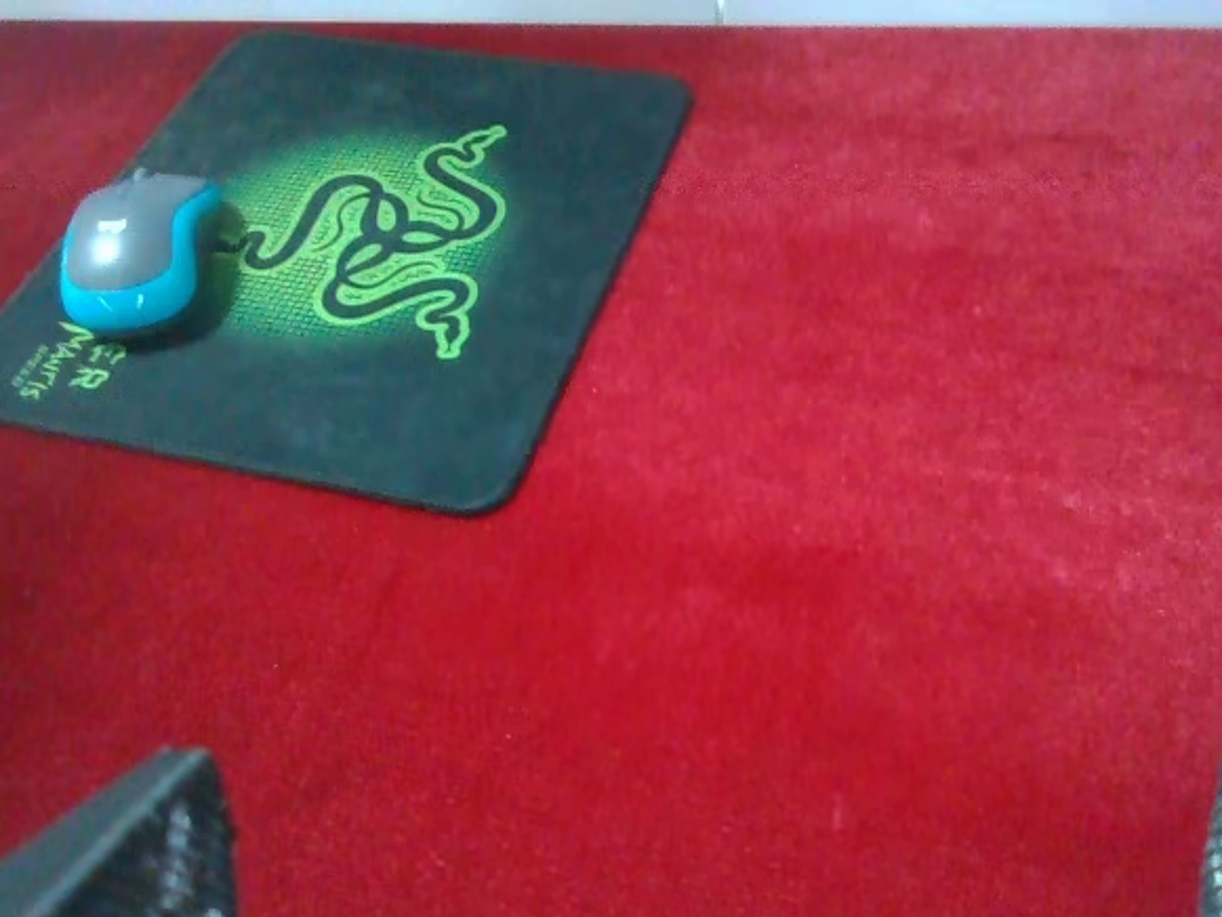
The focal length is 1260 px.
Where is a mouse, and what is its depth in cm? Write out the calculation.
Pixel: (133, 242)
Edges: (65, 232), (201, 270)
Apparent size = √((201 − 65)² + (270 − 232)²) = 141 px
Actual size ≈ 5.1 cm
Distance from the camera = focal length × actual size / apparent size = 1260 × 5.1 / 141 = 45.6 cm
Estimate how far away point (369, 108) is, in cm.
57.1
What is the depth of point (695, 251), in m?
0.493
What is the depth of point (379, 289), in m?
0.492
